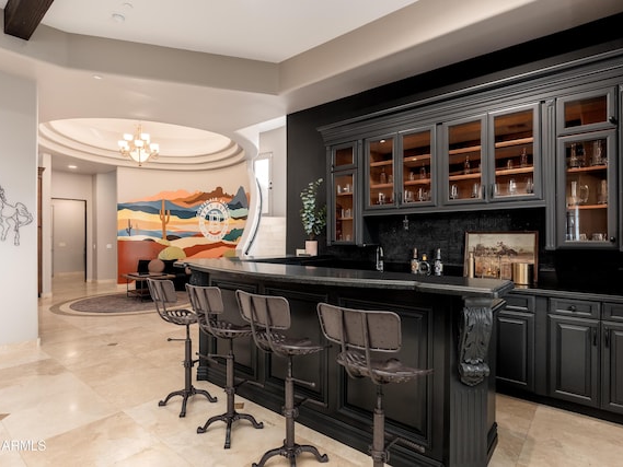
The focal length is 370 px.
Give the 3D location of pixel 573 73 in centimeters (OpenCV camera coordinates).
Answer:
(208, -127, 295)

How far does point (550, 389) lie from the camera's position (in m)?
2.99

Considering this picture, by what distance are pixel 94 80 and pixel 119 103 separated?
76cm

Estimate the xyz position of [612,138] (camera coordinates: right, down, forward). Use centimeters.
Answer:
(229, -73, 281)

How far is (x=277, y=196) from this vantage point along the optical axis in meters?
7.49

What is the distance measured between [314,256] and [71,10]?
11.8 ft

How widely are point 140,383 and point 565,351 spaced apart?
12.2ft

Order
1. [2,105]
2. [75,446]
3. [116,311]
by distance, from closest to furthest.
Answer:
[75,446] → [2,105] → [116,311]

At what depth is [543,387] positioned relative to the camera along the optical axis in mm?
3022

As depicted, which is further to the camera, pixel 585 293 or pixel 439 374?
pixel 585 293

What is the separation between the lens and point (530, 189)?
10.5ft

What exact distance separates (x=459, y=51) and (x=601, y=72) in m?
1.28

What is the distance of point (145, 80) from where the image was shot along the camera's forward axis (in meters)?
4.38

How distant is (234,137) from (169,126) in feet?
10.0

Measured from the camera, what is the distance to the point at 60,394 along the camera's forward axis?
335 cm

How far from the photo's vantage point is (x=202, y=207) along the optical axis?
10057 millimetres

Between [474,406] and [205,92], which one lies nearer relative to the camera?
[474,406]

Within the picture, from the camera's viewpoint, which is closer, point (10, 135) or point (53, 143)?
point (10, 135)

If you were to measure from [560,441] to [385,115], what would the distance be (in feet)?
10.6

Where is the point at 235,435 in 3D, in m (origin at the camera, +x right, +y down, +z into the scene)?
(-0.53, 1.43, 2.66)

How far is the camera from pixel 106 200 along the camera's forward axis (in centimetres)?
1075

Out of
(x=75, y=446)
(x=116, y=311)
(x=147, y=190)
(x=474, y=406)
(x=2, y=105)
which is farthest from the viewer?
(x=147, y=190)

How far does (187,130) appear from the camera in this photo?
30.5 feet
